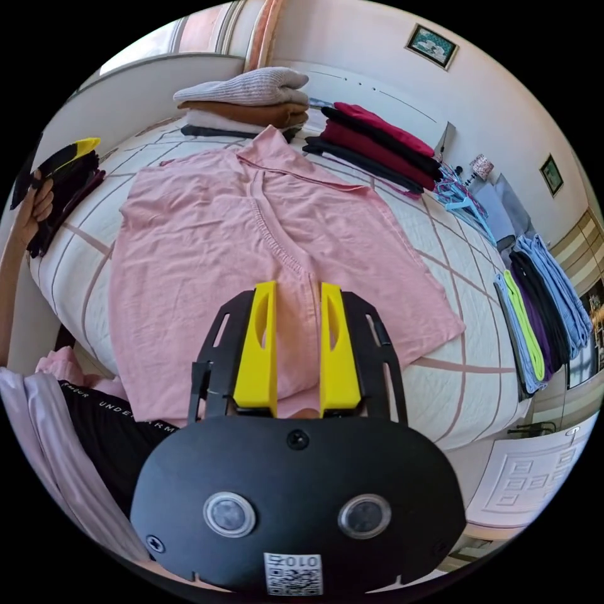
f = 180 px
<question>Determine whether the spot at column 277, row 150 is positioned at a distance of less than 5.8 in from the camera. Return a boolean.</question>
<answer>false</answer>
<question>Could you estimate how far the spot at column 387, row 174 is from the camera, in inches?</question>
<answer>roughly 14.1 in</answer>
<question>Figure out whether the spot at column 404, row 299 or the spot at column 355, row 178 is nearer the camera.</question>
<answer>the spot at column 404, row 299</answer>
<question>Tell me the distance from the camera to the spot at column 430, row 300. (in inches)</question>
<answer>roughly 9.6 in</answer>
